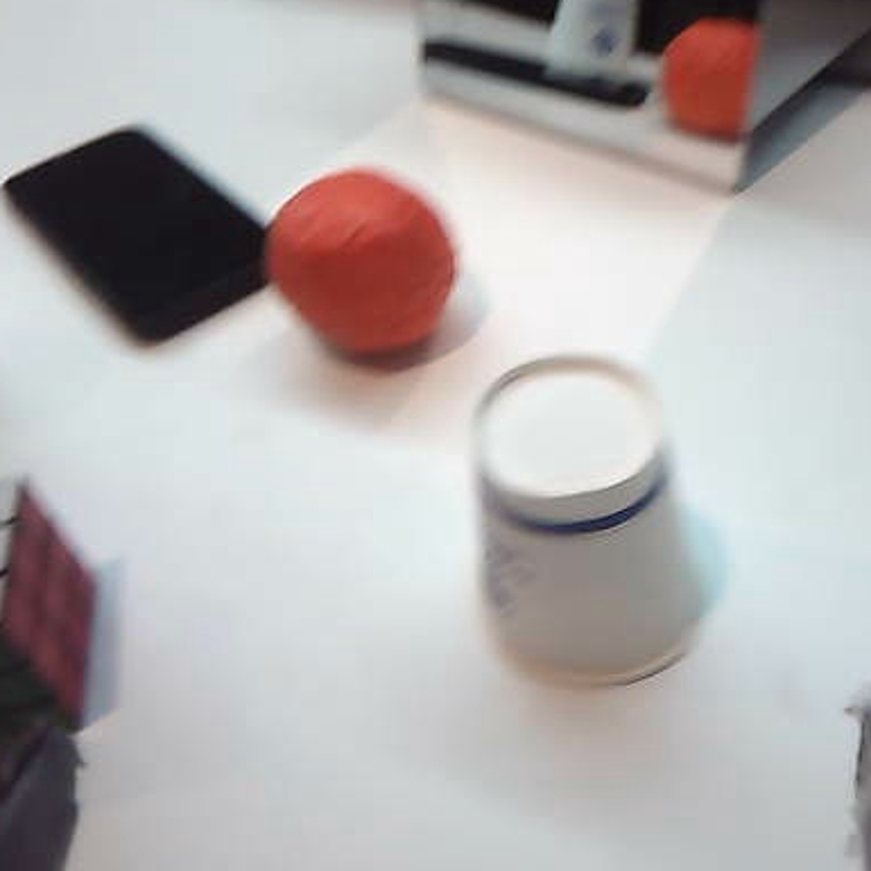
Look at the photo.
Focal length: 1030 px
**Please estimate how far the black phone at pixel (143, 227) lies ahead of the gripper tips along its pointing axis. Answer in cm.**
Roughly 37.3 cm.

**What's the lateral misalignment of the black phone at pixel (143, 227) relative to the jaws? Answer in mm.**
Around 199 mm to the left.

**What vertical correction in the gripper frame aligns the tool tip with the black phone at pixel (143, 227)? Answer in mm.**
Shift 134 mm down.

